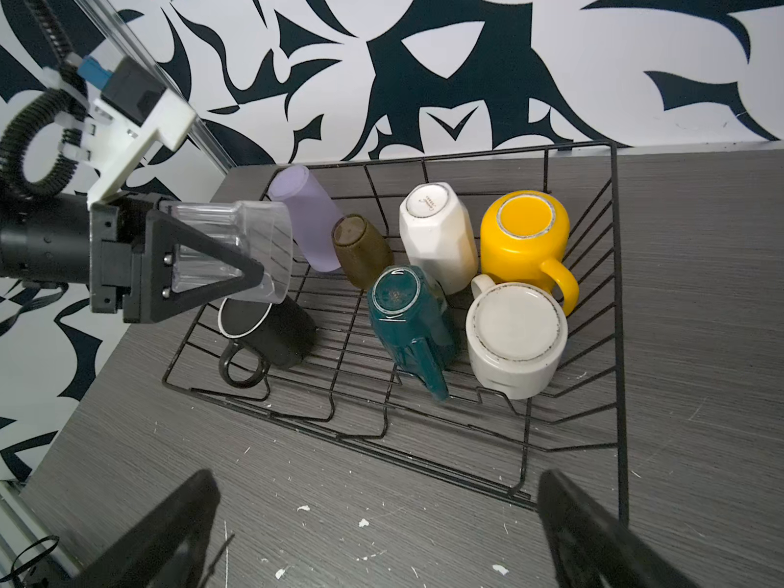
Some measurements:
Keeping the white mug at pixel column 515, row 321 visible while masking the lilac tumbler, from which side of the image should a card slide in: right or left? left
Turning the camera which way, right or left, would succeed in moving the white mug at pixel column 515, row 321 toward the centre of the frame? right
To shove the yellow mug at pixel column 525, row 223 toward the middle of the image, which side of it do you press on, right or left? right
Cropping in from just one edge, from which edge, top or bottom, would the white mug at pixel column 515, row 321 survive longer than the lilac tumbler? top
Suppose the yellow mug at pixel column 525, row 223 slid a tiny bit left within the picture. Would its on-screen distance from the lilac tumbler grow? no
